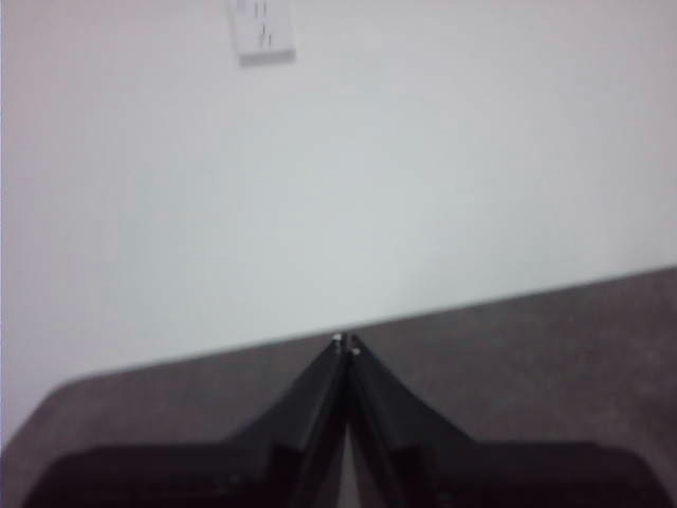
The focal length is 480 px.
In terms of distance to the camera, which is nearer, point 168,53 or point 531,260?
point 168,53

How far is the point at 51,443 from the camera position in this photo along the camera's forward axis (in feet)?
2.104

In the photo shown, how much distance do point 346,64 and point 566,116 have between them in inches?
15.93

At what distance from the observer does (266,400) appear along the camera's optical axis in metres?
0.679

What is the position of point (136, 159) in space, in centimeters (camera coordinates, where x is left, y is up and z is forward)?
(32.3, 14.7, 74.5)

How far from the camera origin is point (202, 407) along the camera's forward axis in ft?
2.231

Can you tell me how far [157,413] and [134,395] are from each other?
7.9cm

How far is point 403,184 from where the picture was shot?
32.77 inches

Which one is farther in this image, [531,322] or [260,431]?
[531,322]

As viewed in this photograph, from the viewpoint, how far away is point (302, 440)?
79 millimetres

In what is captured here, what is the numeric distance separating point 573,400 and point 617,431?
70mm

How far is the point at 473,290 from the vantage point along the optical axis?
910 millimetres

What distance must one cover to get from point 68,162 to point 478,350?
688mm

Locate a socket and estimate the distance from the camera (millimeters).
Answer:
(261, 25), 731 millimeters

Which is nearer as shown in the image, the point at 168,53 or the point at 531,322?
the point at 168,53

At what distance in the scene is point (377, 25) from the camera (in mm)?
762

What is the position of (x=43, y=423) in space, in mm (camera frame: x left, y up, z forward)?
(432, -242, 688)

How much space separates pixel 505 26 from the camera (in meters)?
0.800
